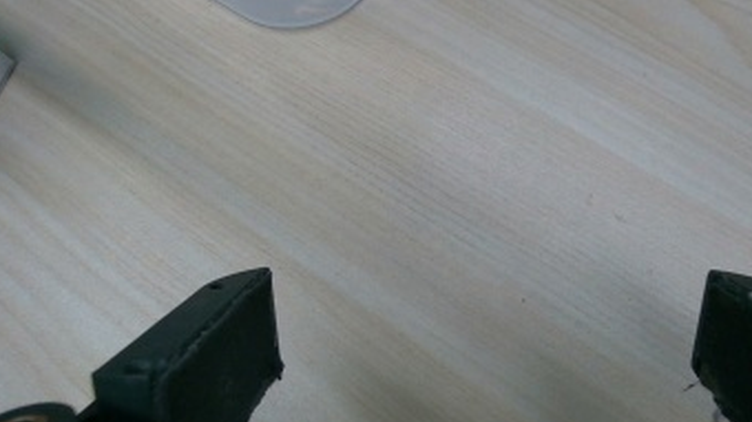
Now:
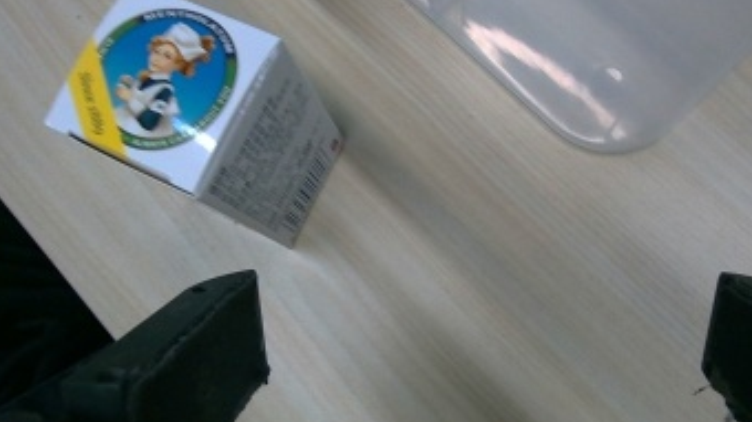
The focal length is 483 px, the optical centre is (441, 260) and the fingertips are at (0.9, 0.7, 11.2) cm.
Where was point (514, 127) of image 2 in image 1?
[203, 22]
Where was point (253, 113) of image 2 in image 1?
out of view
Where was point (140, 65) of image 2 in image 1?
out of view
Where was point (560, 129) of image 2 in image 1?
[250, 14]
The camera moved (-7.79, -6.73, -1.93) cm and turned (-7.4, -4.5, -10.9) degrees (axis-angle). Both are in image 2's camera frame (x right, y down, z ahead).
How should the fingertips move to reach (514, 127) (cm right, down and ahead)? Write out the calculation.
In image 1: (203, 22)
Lens distortion: small
With the camera's turn undone = (203, 22) rotated by (7.4, 4.5, 10.9) degrees = (288, -92)
Shift in x = 288 - 514 = -226 px
Pixels from centre = 288 - 441 = -153 px
Depth = (focal length · move right - pixels from centre · move ahead) / shift = (483 · (-7.79) - (-153) · (-1.93)) / (-226) = (-3762.57 - 295.29) / (-226) = -4057.86 / (-226) = 18.0 cm
Right of the camera = (x - centre x) · depth / focal length = (514 - 441) · 18.0 / 483 = 2.7 cm
Down from the camera = (y - centre y) · depth / focal length = (127 - 260) · 18.0 / 483 = -5.0 cm
From the fingertips = (right, down, depth) - fingertips = (2.7, -5.0, 18.0) - (0.9, 0.7, 11.2) = (1.8, -5.7, 6.8) cm
Would the fingertips close on that exact spot? no
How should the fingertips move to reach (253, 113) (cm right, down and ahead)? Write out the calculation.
In image 1: out of view, so can't triangulate
Depth ≈ 11.8 cm
Right of the camera = (x - centre x) · depth / focal length = (253 - 441) · 11.8 / 483 = -4.6 cm
Down from the camera = (y - centre y) · depth / focal length = (113 - 260) · 11.8 / 483 = -3.6 cm
From the fingertips = (right, down, depth) - fingertips = (-4.6, -3.6, 11.8) - (0.9, 0.7, 11.2) = (-5.5, -4.3, 0.6) cm
Would the fingertips close on that exact spot? no
